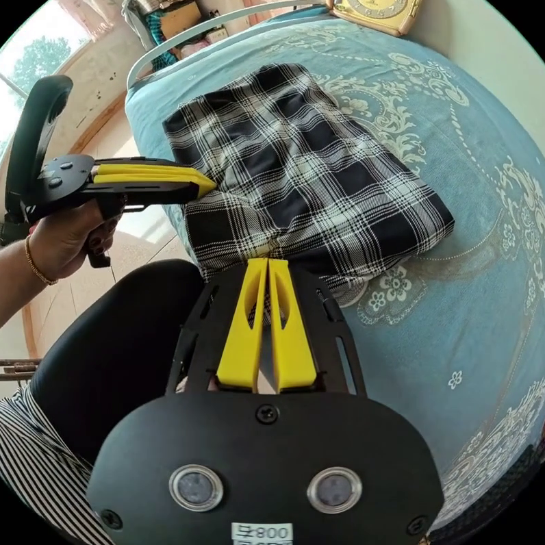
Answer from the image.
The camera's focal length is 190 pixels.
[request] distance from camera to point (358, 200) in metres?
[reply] 0.220 metres
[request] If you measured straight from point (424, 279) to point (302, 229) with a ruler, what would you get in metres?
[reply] 0.186 metres
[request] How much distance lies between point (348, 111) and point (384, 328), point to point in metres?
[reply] 0.378 metres
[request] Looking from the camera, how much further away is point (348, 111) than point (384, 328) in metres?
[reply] 0.048 metres
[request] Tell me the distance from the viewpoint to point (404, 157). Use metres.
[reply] 0.242 metres
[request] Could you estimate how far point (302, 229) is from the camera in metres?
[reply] 0.229 metres
